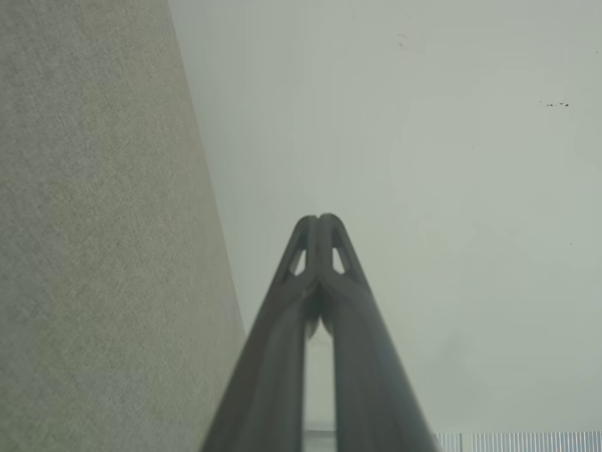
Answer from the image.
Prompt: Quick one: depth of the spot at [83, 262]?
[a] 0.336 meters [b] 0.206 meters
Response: b

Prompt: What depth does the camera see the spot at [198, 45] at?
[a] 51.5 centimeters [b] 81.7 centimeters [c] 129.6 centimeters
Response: a

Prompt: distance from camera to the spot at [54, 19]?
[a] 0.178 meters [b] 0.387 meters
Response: a

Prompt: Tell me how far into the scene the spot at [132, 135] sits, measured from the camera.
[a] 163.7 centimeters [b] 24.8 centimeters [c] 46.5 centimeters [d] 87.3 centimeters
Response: b

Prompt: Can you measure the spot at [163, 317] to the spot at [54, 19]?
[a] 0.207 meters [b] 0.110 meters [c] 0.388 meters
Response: a

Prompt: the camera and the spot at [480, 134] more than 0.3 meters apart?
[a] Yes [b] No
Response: a

